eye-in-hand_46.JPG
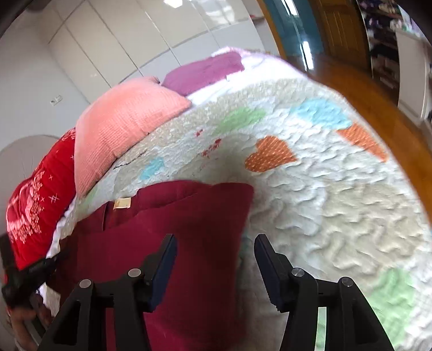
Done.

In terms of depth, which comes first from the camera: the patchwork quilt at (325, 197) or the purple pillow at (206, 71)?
patchwork quilt

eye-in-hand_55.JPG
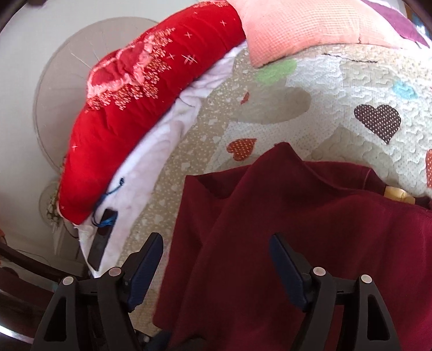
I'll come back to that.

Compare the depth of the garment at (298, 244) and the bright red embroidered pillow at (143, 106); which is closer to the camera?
garment

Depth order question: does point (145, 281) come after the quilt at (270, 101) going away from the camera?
no

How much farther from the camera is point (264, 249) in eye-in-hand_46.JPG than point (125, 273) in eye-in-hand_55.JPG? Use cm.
2.8

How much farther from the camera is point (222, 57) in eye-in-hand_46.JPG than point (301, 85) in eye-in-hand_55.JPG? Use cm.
34.5

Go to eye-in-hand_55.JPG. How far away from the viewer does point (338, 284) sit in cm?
5.8

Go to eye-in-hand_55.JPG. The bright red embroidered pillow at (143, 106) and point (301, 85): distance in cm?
33.3

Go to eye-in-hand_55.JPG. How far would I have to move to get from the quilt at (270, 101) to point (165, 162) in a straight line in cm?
22.9

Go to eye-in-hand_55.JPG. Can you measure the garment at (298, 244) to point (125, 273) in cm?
13.5

